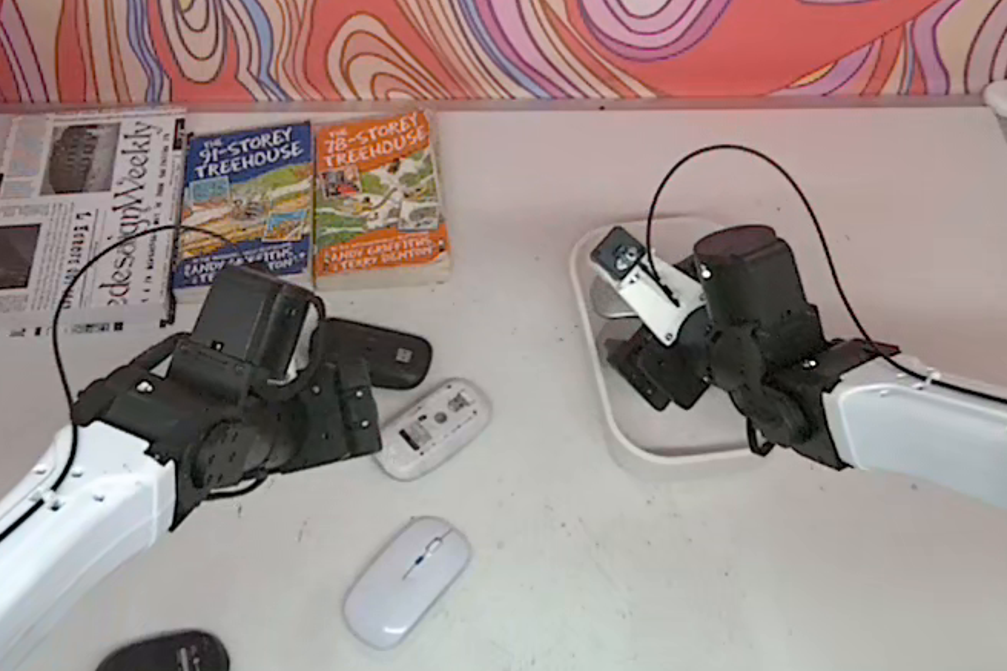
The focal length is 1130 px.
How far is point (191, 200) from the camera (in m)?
1.120
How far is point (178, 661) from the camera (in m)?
0.831
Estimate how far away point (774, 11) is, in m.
1.181
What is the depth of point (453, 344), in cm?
103.0
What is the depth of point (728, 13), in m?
1.186
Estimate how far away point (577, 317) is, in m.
0.985
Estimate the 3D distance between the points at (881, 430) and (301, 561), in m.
0.485
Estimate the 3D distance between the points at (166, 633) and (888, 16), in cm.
91.8
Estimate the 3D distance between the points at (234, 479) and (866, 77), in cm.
90.4
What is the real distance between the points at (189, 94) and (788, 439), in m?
0.786
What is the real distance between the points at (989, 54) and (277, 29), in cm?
77.3
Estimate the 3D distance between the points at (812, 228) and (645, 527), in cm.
31.5
